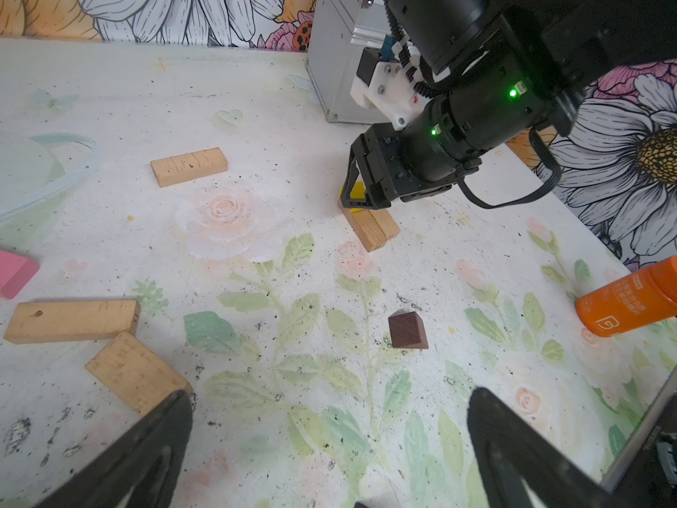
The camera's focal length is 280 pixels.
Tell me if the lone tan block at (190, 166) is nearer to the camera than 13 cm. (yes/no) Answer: no
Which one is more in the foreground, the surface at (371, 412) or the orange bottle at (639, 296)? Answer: the surface at (371, 412)
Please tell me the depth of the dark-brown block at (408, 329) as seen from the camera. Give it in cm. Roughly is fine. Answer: 29 cm
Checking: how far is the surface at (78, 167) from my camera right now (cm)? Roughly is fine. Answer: 29 cm
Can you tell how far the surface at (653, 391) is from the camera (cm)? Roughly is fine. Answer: 36 cm
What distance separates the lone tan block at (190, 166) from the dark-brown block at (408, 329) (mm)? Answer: 283 mm
